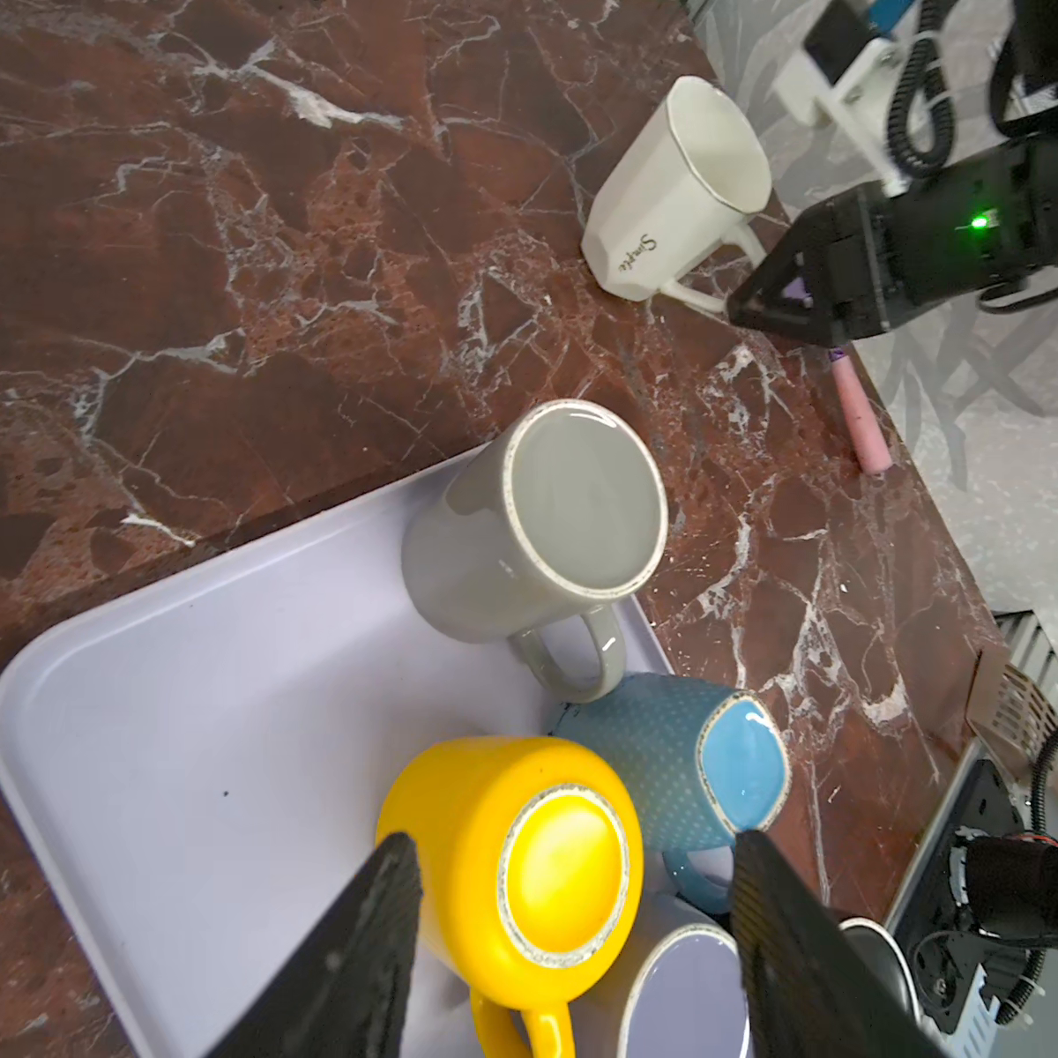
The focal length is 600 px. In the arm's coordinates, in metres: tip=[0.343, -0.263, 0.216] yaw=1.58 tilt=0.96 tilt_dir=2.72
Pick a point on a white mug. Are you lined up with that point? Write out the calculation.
White mug: pixel (678, 183)
Spot straight below the gripper: (329, 816)
Gap right in the picture ≈ 0.124 m
Gap up in the picture ≈ 0.306 m
Picture right, in the arm's axes = (cos(yaw), sin(yaw)) = (cos(1.58), sin(1.58)) = (-0.009, 1.000)
Picture up, in the arm's axes = (-sin(yaw), cos(yaw)) = (-1.000, -0.009)
Move = gap right × picture right + gap up × picture up = 0.124 × (-0.009, 1.000) + 0.306 × (-1.000, -0.009) = (-0.307, 0.121) m
New position = tip + move = (0.343, -0.263) + (-0.307, 0.121) = (0.036, -0.142) m
Length of the move = √((-0.307)² + 0.121²) = 0.330 m
Lined up (within 0.02 m)? 0.330 ≥ 0.02, so no
